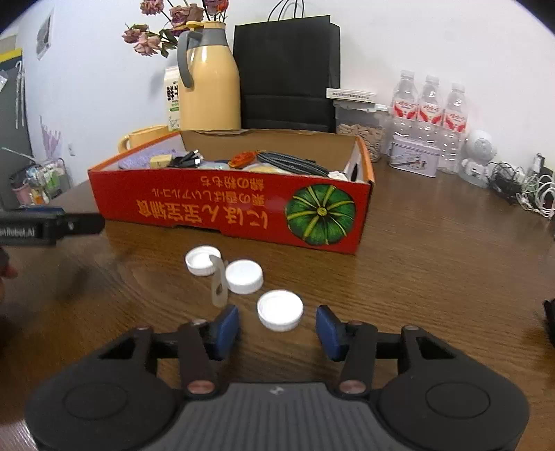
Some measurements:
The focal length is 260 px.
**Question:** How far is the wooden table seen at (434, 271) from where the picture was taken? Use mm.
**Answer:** 210

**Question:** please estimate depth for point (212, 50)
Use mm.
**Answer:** 397

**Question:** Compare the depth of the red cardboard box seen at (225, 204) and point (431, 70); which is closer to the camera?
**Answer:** red cardboard box seen at (225, 204)

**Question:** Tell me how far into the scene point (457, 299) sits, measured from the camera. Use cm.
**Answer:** 17.8

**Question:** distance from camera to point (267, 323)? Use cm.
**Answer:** 15.9

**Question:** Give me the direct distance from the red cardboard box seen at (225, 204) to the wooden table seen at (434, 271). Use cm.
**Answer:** 20.4

